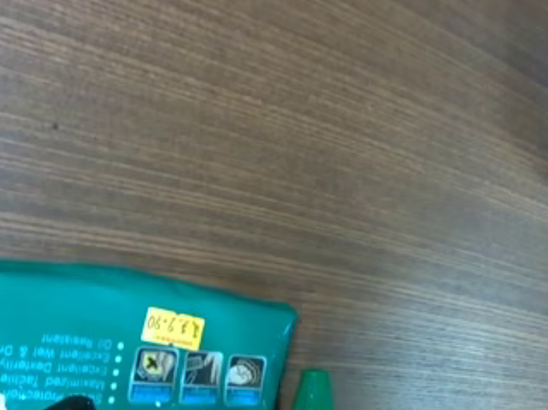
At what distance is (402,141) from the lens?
275 mm

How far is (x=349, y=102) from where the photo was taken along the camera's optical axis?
26.5 cm

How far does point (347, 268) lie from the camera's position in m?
0.262

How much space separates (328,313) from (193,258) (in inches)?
2.66

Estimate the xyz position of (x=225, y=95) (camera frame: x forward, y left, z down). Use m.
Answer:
(0.243, 0.019, -0.046)

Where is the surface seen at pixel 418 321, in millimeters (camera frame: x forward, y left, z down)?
(275, -74, 60)

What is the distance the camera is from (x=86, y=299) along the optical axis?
8.07 inches

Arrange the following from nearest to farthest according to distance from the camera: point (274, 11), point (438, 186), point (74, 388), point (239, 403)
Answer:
1. point (74, 388)
2. point (239, 403)
3. point (274, 11)
4. point (438, 186)

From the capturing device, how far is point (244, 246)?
244 millimetres

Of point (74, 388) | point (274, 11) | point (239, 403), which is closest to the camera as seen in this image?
point (74, 388)

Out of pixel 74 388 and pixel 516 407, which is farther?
pixel 516 407

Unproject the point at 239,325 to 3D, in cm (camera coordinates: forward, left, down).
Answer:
(22.6, 1.3, 4.8)

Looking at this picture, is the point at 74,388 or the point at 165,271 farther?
the point at 165,271

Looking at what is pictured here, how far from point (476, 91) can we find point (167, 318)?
199mm

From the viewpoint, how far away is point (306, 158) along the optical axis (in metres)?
0.255

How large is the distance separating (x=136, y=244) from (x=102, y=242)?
12 millimetres

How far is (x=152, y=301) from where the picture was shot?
21.3 cm

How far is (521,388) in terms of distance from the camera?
0.301 m

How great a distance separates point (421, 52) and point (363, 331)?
144 millimetres

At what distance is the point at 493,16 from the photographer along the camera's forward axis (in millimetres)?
299

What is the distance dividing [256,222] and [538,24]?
210mm

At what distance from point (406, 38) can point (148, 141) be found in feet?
0.449
